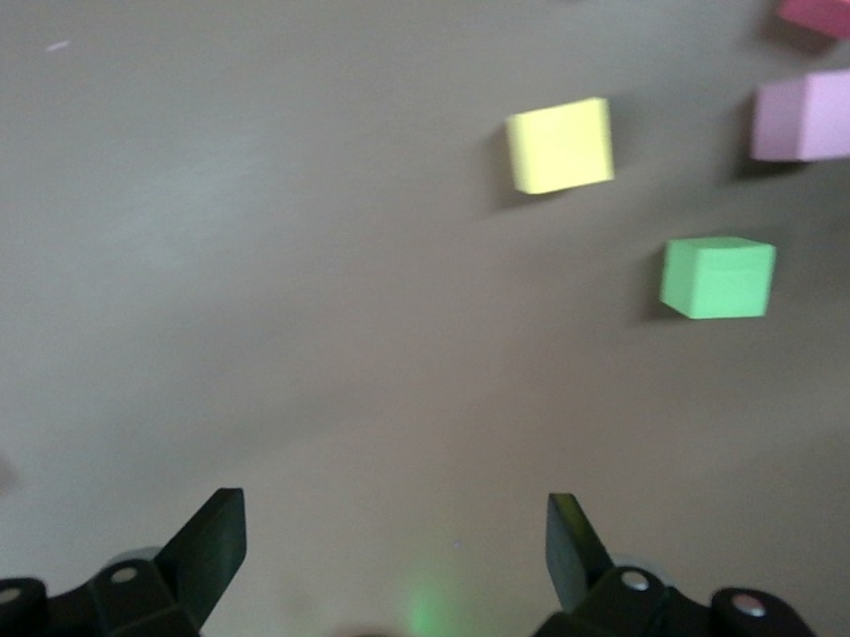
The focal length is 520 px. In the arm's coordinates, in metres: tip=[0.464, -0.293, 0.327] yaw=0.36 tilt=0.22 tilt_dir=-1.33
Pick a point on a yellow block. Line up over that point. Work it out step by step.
Yellow block: pixel (558, 145)
Where the gripper would land: (426, 281)
Gap right in the image ≈ 0.102 m
Gap up in the image ≈ 0.118 m
Image right, in the arm's axes = (cos(yaw), sin(yaw)) = (cos(0.36), sin(0.36)) = (0.936, 0.352)
Image up, in the arm's axes = (-sin(yaw), cos(yaw)) = (-0.352, 0.936)
Move = gap right × image right + gap up × image up = 0.102 × (0.936, 0.352) + 0.118 × (-0.352, 0.936) = (0.054, 0.146) m
Target = tip + move = (0.464, -0.293) + (0.054, 0.146) = (0.518, -0.147) m
Distance to move = √(0.054² + 0.146²) = 0.156 m
Already lined up (within 0.02 m)? 0.156 ≥ 0.02, so no
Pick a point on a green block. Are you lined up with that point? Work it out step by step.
Green block: pixel (717, 276)
Where the gripper would land: (426, 281)
Gap right in the image ≈ 0.239 m
Gap up in the image ≈ 0.015 m
Image right, in the arm's axes = (cos(yaw), sin(yaw)) = (cos(0.36), sin(0.36)) = (0.936, 0.352)
Image up, in the arm's axes = (-sin(yaw), cos(yaw)) = (-0.352, 0.936)
Move = gap right × image right + gap up × image up = 0.239 × (0.936, 0.352) + 0.015 × (-0.352, 0.936) = (0.218, 0.098) m
Target = tip + move = (0.464, -0.293) + (0.218, 0.098) = (0.682, -0.195) m
Distance to move = √(0.218² + 0.098²) = 0.239 m
Lined up (within 0.02 m)? 0.239 ≥ 0.02, so no
